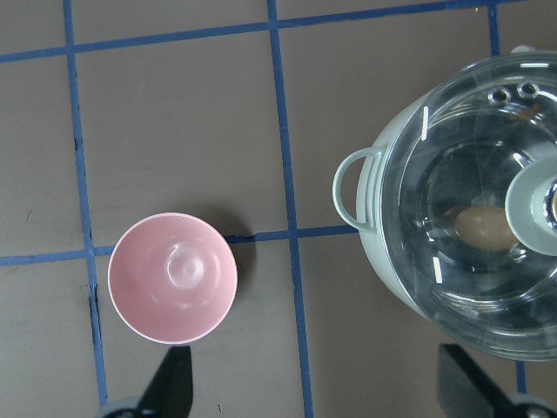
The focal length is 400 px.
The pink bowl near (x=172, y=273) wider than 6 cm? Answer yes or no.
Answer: Yes.
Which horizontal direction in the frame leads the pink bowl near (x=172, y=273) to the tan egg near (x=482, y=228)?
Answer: right
